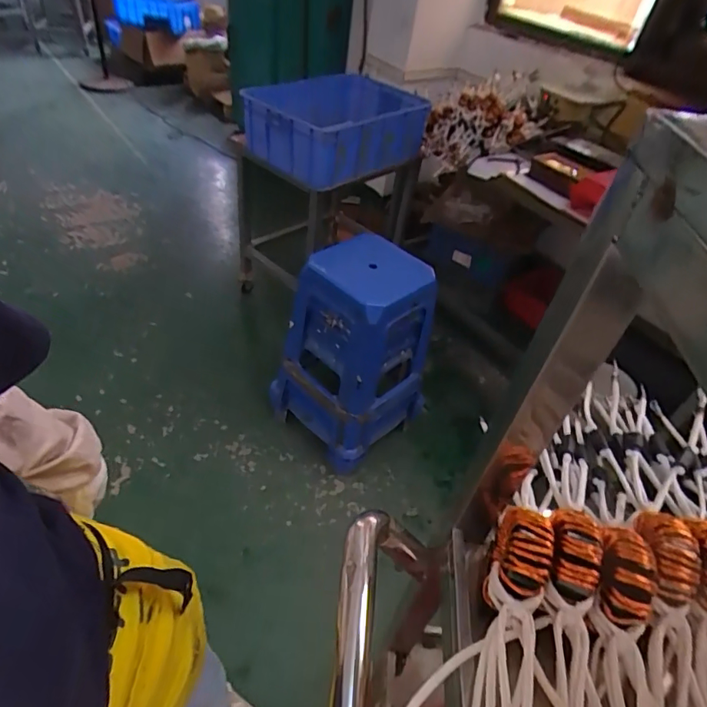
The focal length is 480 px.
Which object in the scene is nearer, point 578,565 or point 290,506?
point 578,565

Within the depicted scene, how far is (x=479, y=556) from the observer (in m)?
0.508

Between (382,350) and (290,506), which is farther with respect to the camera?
(290,506)

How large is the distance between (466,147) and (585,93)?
1.828 feet

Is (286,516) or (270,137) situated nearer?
(286,516)

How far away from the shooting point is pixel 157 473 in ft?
5.196

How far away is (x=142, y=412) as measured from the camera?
1778 millimetres

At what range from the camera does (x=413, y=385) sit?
5.415 ft

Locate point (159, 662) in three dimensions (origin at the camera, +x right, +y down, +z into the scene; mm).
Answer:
(-213, 339, 531)

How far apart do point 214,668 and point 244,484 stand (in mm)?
755

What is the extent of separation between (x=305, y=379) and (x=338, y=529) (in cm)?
48.2

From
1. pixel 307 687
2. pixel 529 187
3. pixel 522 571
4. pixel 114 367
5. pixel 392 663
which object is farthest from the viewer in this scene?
pixel 114 367

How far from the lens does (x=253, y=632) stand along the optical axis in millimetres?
1252

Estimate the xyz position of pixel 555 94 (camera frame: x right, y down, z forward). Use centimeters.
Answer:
(74.6, -95.2, 177.8)

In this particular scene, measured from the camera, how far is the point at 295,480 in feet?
5.358

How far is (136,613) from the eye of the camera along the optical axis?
48.0cm

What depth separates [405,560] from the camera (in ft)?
1.870

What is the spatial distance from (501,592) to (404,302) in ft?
3.221

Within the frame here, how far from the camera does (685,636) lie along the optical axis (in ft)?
1.353

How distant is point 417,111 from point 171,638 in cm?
178.4

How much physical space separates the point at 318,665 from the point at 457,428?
2.887ft

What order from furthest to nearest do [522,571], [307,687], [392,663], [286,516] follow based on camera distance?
[286,516] > [307,687] > [392,663] > [522,571]

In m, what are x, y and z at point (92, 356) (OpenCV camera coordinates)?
(-1.075, 0.014, 1.990)
